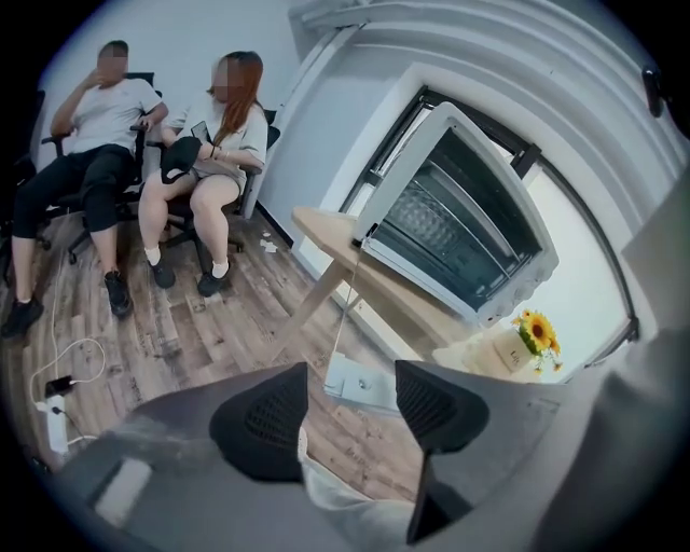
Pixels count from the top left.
Looking at the spot at [236, 276] and the spot at [433, 165], what sits nearer the lens is the spot at [433, 165].
Comparing the spot at [290, 311] with the spot at [262, 364], the object at greater depth is the spot at [290, 311].
The spot at [349, 228] lies at roughly thirty-six centimetres from the camera.
As far as I can tell, the spot at [405, 275] is twenty-six centimetres from the camera.
The distance separating the spot at [262, 364] and the spot at [290, 311] is roughly thirty-eight centimetres.
